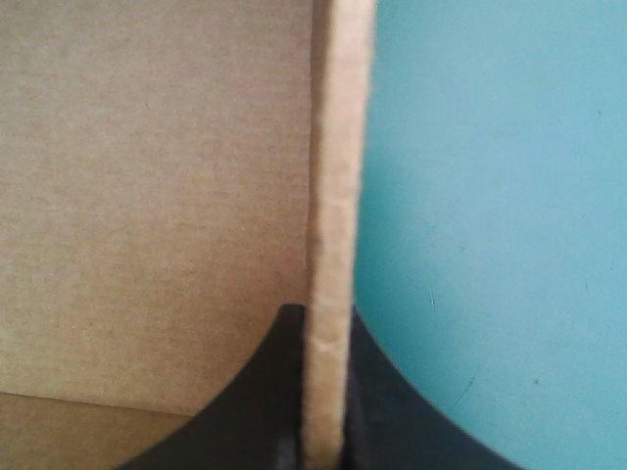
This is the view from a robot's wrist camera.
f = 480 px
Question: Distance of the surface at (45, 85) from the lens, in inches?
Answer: 6.1 in

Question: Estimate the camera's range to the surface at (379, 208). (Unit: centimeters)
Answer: 32.4 cm

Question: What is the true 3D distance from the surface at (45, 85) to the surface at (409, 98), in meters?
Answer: 0.234 m

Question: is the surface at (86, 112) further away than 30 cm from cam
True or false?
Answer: false

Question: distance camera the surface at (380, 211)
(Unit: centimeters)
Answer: 32.3 cm

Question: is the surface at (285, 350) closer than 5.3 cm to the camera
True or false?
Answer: false

